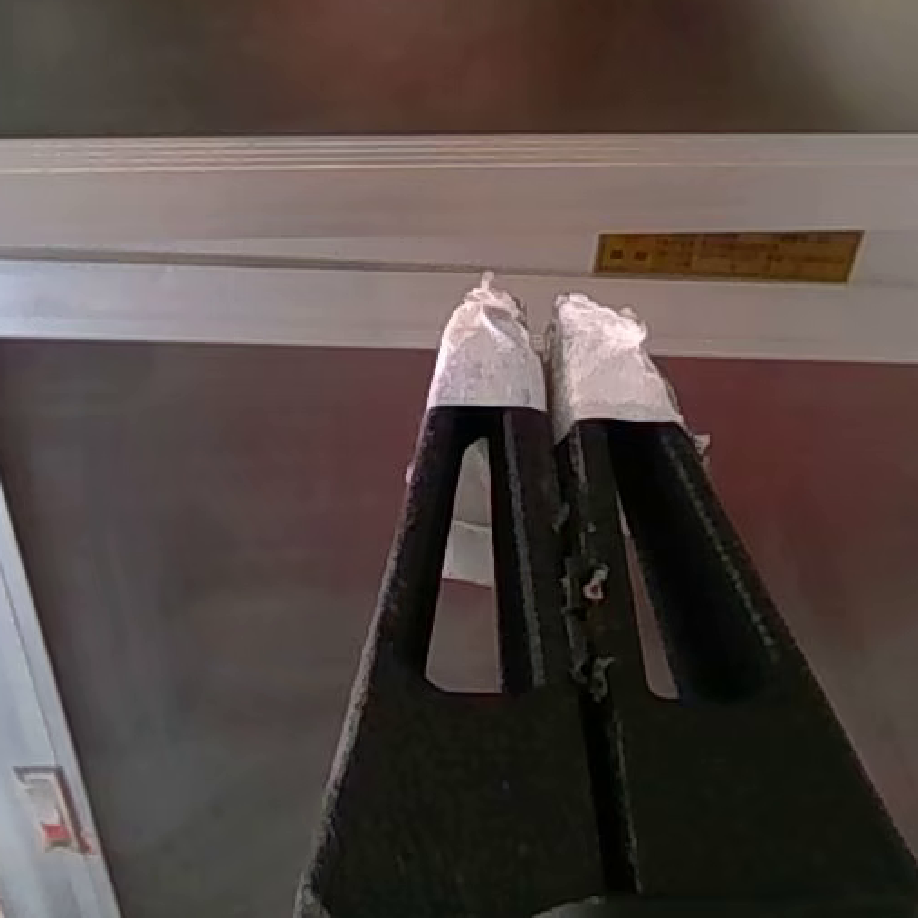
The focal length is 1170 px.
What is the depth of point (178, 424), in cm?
43.8
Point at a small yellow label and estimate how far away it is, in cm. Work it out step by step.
Pixel: (726, 256)
Opposite edges: (594, 258), (855, 258)
Span in pixels = 855 - 594 = 261 px
Real span ≈ 8.7 cm
Depth = focal length × real span / span in pixels = 1170 × 8.7 / 261 = 39.0 cm
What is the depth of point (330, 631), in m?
0.516
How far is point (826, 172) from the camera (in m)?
0.366
